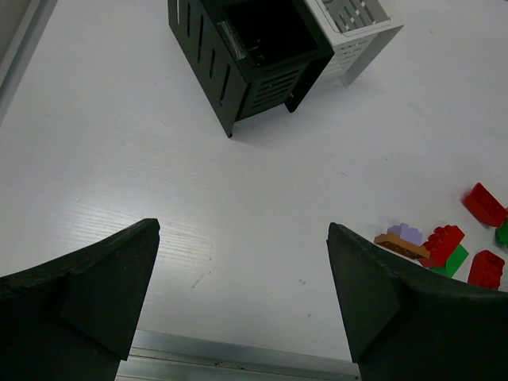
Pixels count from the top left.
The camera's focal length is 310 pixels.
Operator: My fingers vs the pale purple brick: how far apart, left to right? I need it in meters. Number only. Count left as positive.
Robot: -0.209
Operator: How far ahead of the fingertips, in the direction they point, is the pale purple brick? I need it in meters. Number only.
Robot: 0.136
